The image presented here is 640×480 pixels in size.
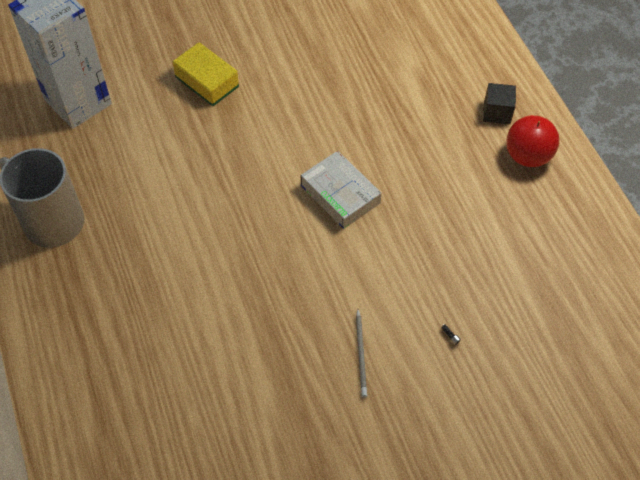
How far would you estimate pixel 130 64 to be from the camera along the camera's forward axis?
1427mm

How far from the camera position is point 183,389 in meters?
1.148

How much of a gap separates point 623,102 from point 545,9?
1.158ft

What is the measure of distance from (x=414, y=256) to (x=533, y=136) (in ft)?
0.780

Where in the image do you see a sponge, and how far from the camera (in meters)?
[206, 74], 1.369 meters

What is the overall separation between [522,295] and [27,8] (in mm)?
758

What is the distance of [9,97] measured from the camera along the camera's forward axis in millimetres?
1391

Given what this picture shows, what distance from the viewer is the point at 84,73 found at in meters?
1.299

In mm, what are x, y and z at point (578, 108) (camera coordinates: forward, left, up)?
(2269, -638, 325)

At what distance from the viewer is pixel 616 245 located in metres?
1.261

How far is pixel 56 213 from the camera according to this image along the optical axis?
1.197 m

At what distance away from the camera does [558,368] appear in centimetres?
116.6

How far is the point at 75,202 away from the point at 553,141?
26.03 inches

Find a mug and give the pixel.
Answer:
[49, 211]

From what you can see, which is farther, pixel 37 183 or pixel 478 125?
pixel 478 125

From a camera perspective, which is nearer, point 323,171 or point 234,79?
point 323,171

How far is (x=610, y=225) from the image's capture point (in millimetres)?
1278

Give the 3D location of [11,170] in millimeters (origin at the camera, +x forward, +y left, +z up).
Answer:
(1202, 403, 91)

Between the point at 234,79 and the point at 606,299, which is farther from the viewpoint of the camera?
the point at 234,79
